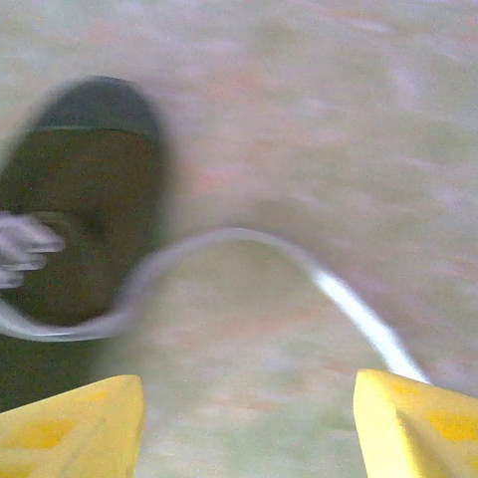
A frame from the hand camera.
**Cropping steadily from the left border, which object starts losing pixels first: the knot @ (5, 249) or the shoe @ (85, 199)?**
the knot

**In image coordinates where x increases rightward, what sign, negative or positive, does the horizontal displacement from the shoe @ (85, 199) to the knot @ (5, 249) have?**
negative

